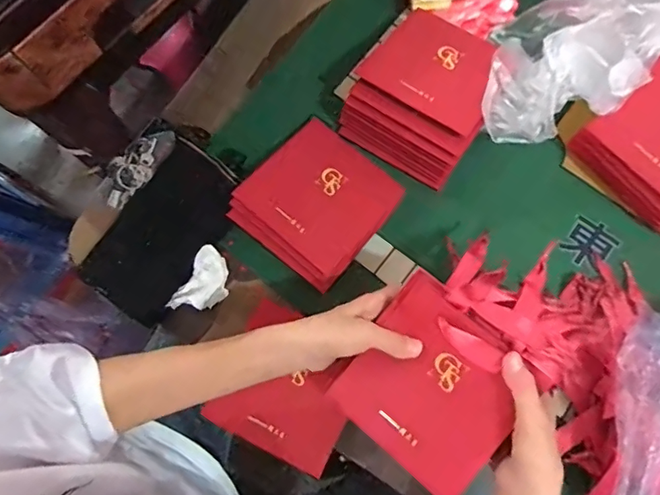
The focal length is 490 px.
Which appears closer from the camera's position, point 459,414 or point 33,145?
point 459,414

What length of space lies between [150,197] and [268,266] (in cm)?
16.1

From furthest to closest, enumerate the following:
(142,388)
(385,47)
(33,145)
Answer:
(33,145) → (385,47) → (142,388)

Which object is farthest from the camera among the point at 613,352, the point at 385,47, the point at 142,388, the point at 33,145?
the point at 33,145

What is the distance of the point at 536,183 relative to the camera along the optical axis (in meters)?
0.642

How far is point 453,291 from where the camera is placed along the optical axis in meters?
0.428

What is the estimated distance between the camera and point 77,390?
1.321 feet

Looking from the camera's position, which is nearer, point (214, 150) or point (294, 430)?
point (294, 430)

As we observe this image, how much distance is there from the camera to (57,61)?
425 mm

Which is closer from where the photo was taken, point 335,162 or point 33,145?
point 335,162

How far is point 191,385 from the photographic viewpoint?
43.1cm

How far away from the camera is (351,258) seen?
54.4cm

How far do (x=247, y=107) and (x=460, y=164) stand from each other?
29.6 cm

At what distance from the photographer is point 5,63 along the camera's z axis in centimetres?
39.7

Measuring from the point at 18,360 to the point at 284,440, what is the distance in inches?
10.09

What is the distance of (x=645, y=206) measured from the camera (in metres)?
0.539

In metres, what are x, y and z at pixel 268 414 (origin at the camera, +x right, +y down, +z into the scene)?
(-0.064, 0.174, 0.511)

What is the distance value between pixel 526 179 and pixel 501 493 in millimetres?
393

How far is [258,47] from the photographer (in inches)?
25.03

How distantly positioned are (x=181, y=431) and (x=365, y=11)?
0.592 metres

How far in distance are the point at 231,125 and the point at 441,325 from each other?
0.337m

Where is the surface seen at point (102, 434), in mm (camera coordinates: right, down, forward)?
(-196, 161, 423)

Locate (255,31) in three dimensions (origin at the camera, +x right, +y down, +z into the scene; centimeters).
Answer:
(-9.8, -28.1, 63.9)
